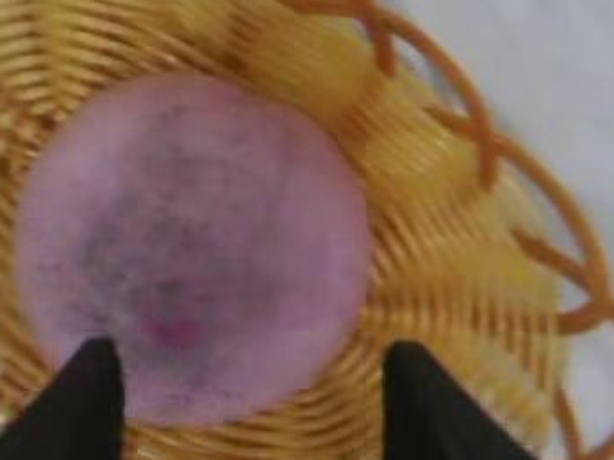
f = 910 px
In the real scene, pixel 543,18 and pixel 582,389 are separated by 78 millimeters, point to point.
The 3D distance between pixel 279,320 and pixel 157,416 comes to 27 millimeters.
Ranking pixel 270,56 and pixel 582,389 by depth, the farther comes out as pixel 582,389.
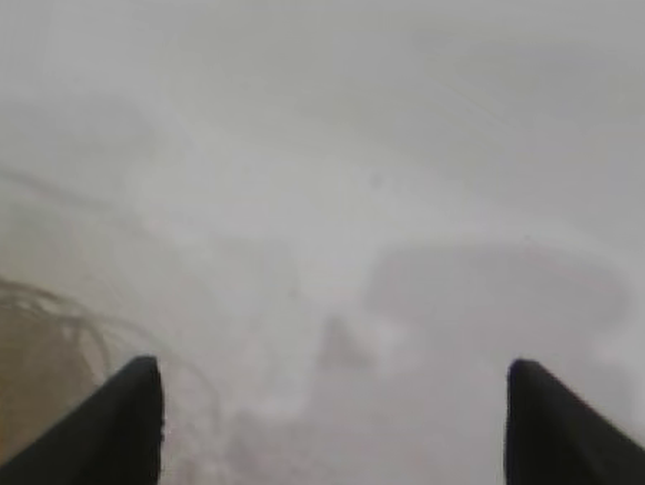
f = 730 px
In the real scene, pixel 227,406 and pixel 106,459 are separated by 163 millimeters, point to point.
The 3D distance between pixel 218,174 and pixel 112,471 comes to 185 millimeters.
Ranking pixel 112,392 and pixel 227,406 by depth, the farther comes out as pixel 227,406.
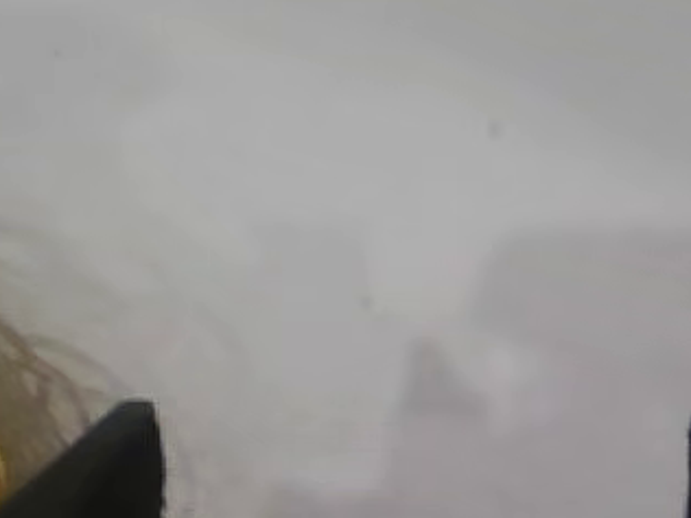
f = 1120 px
In the real scene, pixel 265,394 and pixel 357,359 are separated by 23 millimeters, point to point.
The 3D distance between pixel 672,250 and pixel 451,425 comes to 63 millimeters.
